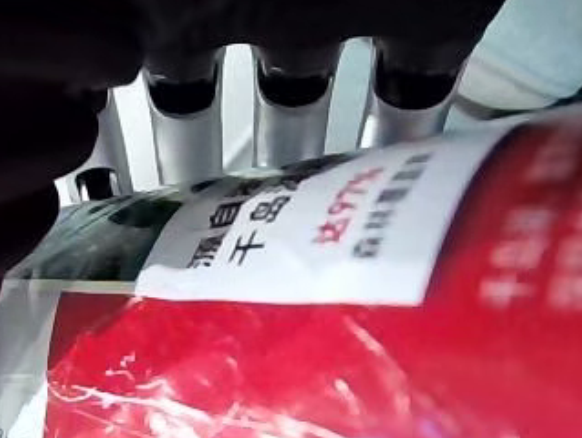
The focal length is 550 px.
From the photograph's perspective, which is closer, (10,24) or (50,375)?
(10,24)

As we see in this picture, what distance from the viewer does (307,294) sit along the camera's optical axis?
0.06 metres

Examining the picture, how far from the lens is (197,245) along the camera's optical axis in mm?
74

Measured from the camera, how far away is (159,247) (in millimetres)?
75

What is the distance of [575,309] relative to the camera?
0.174 ft

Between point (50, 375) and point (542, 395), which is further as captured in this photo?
point (50, 375)

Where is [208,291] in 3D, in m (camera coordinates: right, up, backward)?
(-0.010, -0.009, -0.069)

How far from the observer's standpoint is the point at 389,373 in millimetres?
56

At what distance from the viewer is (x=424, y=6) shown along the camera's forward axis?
0.242 feet

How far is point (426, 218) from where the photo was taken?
6.3cm

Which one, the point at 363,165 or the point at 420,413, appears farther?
the point at 363,165

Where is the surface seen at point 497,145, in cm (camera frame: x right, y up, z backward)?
(2.2, 0.8, -6.8)

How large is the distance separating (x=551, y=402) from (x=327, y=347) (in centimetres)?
2.1

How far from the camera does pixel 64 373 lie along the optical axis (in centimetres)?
7.0

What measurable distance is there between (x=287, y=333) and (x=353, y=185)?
0.067 feet

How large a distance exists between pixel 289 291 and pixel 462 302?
0.061 ft

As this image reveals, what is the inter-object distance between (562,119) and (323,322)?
0.112ft

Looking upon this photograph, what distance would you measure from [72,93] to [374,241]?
36mm

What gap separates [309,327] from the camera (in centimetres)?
6.2

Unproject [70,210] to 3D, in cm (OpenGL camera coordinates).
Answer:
(-4.2, 0.2, -10.2)
